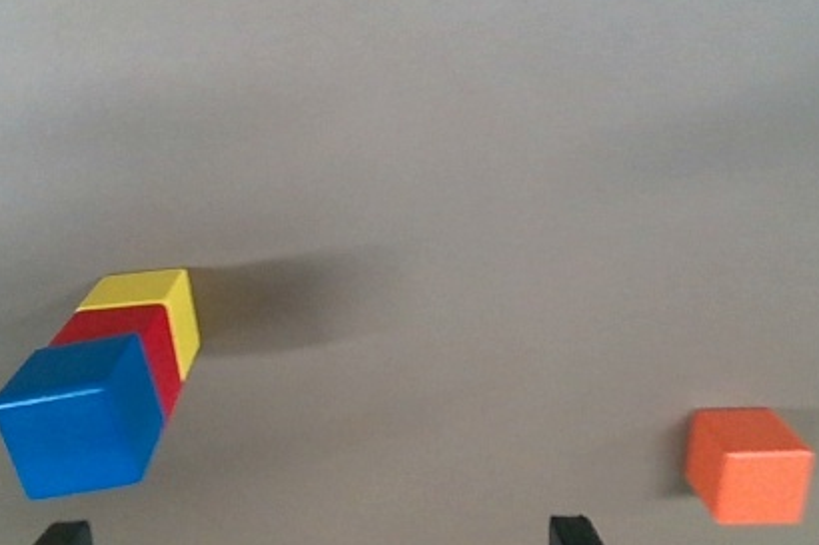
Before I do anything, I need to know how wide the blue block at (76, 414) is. approximately 2.6 inches
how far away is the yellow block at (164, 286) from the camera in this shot approximately 16.3 inches
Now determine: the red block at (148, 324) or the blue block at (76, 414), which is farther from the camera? the red block
